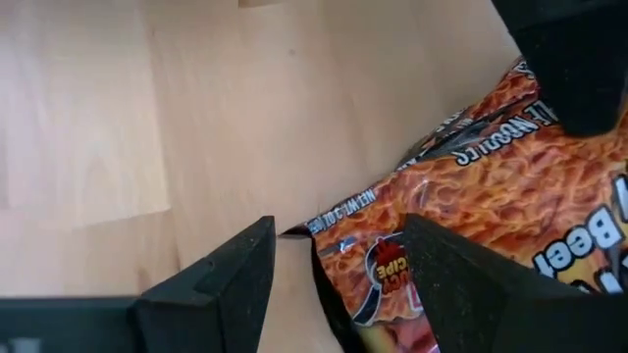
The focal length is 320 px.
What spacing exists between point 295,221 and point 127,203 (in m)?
0.076

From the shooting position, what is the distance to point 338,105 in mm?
160

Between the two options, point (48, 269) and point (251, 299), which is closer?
point (251, 299)

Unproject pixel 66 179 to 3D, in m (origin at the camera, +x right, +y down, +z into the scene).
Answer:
(-0.111, 0.001, 0.142)

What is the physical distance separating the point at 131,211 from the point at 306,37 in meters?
0.119

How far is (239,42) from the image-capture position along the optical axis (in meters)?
0.162

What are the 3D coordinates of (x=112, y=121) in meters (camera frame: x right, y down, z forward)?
(-0.094, -0.026, 0.149)

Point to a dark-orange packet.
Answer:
(490, 197)

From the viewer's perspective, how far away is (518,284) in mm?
62

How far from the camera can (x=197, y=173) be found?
5.81 inches

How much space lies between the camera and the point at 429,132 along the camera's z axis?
16.1 cm

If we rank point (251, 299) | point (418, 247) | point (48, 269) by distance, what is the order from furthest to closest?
1. point (48, 269)
2. point (418, 247)
3. point (251, 299)

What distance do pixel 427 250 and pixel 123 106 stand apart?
0.147 m

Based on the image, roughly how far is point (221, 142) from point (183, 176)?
2.3 cm

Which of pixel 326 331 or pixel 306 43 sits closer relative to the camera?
pixel 326 331

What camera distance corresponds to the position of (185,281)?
0.204 ft

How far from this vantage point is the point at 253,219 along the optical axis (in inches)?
5.74

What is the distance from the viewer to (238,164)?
0.150 meters
